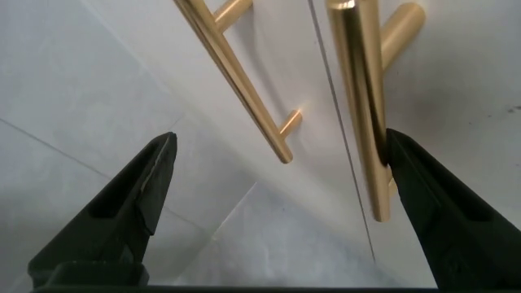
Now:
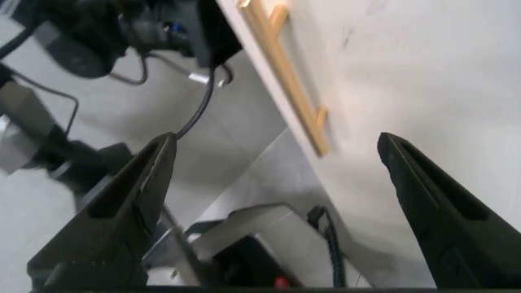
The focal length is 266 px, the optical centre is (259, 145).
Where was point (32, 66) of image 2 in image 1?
out of view
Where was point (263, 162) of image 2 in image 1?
[225, 234]
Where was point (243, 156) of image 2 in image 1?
[201, 230]
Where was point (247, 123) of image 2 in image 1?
[201, 196]
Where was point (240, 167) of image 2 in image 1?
[199, 241]
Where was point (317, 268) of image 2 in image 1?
out of view
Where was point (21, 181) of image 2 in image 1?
out of view
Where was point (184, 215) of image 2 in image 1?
out of view
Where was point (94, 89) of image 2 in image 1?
out of view
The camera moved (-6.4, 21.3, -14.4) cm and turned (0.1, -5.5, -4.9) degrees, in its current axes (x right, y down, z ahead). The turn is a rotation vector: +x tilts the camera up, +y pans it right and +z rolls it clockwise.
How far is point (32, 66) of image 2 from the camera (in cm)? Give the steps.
In image 1: out of view, so can't triangulate
Estimated depth: about 54.9 cm
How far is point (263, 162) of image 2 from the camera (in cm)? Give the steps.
In image 1: (225, 234)
Lens distortion: small
With the camera's turn undone = (225, 234) rotated by (-0.1, 5.5, 4.9) degrees = (243, 232)
Parallax in y = 232 - 162 = 70 px
Pixels from centre = 232 - 145 = 87 px
Depth = (focal length * move down - pixels from centre * move ahead) / parallax = (266 * 21.3 - 87 * (-14.4)) / 70 = (5665.8 - (-1252.8)) / 70 = 6918.6 / 70 = 98.8 cm
